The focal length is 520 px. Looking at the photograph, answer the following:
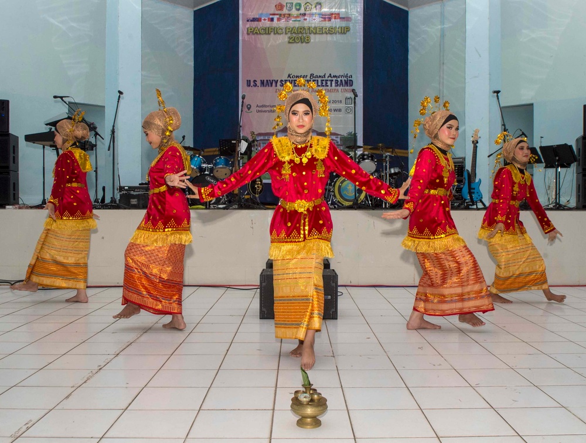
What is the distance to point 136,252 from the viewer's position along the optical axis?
3.75 meters

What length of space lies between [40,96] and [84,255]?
16.7 feet

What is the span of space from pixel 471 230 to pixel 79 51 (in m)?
7.26

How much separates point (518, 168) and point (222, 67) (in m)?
6.80

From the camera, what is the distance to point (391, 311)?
15.1ft

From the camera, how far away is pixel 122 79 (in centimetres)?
956

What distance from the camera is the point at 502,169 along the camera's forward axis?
4785 mm

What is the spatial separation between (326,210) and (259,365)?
0.97 m

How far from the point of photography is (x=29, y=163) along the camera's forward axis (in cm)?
875

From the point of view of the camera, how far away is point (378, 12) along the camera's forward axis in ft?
32.8

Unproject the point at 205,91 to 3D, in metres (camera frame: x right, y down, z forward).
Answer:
(-1.74, -2.58, 10.37)

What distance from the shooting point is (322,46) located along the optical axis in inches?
386

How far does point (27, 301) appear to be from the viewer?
5.00 metres

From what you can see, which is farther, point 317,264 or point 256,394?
point 317,264

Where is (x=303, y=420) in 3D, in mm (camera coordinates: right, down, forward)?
(42, 775, 2033)

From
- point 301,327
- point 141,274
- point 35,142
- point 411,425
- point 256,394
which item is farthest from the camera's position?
point 35,142

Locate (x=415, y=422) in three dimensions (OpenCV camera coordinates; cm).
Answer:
(49, 81, 209)

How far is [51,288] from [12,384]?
3.47 m

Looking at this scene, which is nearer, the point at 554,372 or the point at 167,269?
the point at 554,372

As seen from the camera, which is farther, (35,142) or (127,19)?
(127,19)

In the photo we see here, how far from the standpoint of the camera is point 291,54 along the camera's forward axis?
9867 millimetres

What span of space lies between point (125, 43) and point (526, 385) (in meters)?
9.10

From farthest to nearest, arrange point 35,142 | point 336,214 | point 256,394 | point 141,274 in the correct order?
point 35,142, point 336,214, point 141,274, point 256,394
